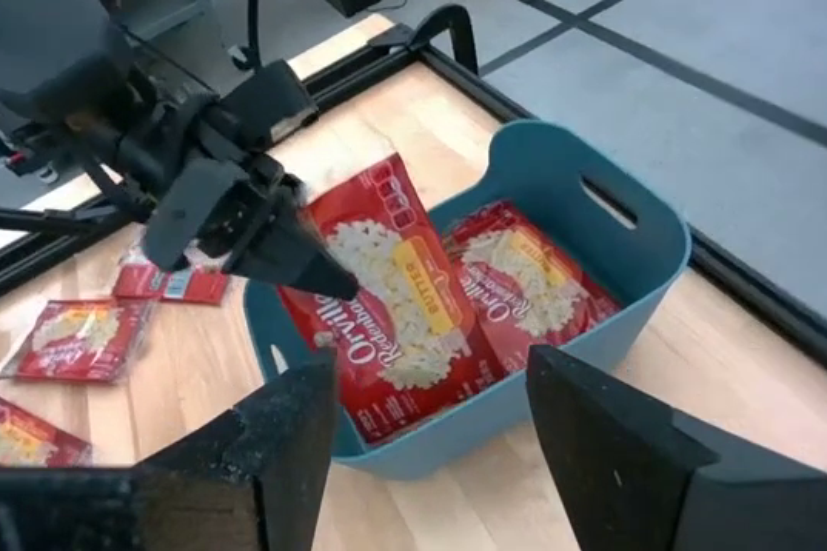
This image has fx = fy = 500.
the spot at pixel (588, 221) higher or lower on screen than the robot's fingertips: higher
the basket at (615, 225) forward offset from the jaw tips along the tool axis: 26.0 centimeters
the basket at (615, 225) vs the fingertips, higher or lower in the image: higher
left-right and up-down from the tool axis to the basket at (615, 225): 16.0 centimeters right / 3.5 centimeters down
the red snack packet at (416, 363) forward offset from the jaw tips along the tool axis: 18.9 centimeters
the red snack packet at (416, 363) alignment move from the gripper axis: 1.2 centimeters right / 10.9 centimeters down
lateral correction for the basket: right
